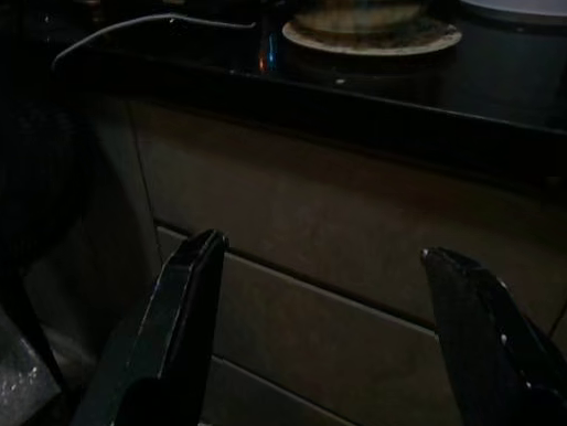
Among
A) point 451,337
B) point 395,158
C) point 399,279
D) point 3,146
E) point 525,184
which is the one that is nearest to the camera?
point 451,337

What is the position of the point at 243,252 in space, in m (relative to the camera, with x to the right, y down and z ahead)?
(-0.047, 0.046, 0.544)

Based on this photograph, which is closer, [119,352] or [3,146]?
[119,352]

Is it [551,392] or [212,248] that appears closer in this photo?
[551,392]

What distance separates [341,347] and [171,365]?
500 mm

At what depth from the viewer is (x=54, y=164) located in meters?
0.544

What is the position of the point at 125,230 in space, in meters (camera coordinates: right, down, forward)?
(-0.227, 0.024, 0.660)

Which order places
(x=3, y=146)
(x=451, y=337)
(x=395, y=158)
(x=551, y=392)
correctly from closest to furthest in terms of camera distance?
(x=551, y=392) < (x=451, y=337) < (x=395, y=158) < (x=3, y=146)

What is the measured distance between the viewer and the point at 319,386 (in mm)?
609

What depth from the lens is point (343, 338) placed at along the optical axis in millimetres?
531

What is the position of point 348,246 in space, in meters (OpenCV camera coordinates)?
(0.065, 0.033, 0.453)

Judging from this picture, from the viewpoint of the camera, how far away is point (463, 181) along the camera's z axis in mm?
353

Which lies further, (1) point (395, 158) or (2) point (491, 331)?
(1) point (395, 158)

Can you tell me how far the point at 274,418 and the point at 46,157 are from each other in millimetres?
509

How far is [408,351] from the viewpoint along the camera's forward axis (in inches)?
19.18

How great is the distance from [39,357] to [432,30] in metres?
0.681

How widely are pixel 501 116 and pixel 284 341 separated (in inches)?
15.90

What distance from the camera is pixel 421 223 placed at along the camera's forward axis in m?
0.393

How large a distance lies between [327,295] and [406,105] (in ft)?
0.827

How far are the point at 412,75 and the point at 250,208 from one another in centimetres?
21.9

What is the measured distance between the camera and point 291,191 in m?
0.454

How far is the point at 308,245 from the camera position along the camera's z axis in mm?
481

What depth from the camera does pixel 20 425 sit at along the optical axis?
2.024 ft
